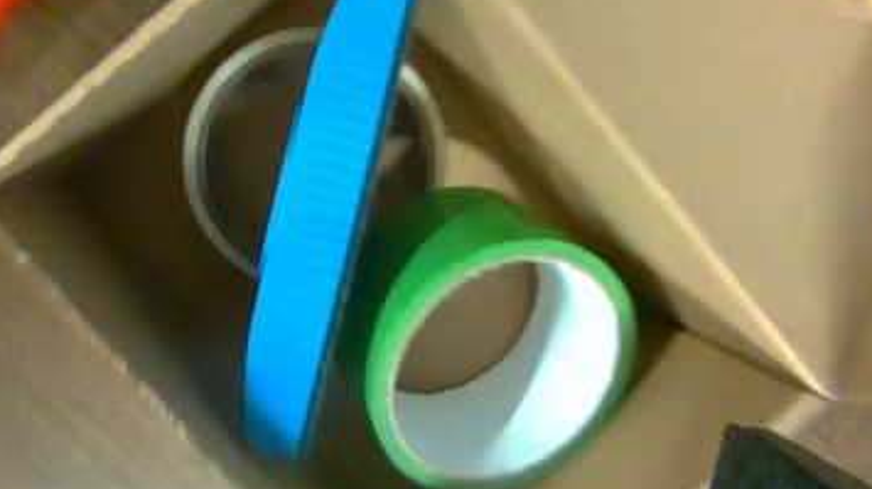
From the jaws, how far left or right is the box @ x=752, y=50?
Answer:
12.2 cm to the right
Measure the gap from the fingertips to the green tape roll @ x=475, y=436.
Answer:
19.6 cm
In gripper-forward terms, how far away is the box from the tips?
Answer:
15.9 cm
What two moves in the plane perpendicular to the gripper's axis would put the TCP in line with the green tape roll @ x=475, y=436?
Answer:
4.6 cm to the right; 12.7 cm down
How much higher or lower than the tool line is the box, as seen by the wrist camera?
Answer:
0.6 cm up
